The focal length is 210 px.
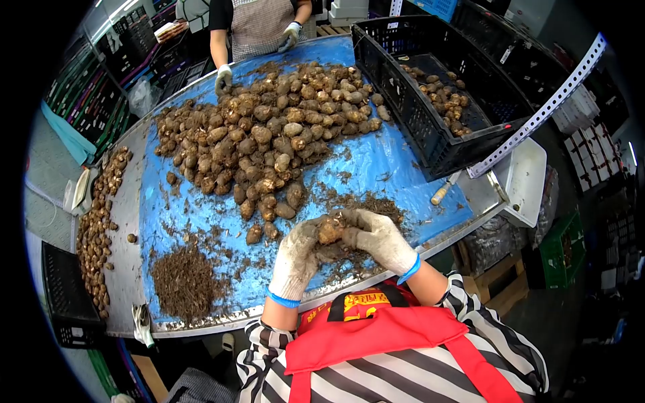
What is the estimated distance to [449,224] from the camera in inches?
20.95

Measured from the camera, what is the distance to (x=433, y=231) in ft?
1.730

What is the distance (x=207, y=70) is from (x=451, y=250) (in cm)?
235.6

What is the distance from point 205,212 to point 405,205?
596mm

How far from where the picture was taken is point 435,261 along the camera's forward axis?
1365 mm

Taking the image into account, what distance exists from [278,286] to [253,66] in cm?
99.6

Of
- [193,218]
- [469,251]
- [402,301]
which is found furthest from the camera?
[469,251]

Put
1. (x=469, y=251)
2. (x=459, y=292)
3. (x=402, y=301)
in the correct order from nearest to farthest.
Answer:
1. (x=459, y=292)
2. (x=402, y=301)
3. (x=469, y=251)

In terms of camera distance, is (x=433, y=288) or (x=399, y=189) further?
(x=399, y=189)

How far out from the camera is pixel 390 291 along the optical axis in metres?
0.393

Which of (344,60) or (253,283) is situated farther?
(344,60)

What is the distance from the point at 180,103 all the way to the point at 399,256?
1.166 m

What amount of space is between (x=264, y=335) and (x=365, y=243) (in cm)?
23.4

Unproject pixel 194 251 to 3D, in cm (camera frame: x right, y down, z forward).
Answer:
(-42.2, 14.2, 49.3)

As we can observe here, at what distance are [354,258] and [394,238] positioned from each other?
0.216 m

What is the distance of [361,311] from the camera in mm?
332

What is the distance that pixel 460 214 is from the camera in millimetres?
541

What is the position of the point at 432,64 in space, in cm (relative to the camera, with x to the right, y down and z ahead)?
(42.1, -61.3, 67.9)

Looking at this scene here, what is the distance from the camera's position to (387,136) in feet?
2.037

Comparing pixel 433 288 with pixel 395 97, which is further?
pixel 395 97

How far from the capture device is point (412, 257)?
30.0 centimetres

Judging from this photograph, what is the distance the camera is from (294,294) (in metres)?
0.319

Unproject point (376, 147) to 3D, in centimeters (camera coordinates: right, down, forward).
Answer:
(12.3, -17.4, 61.0)
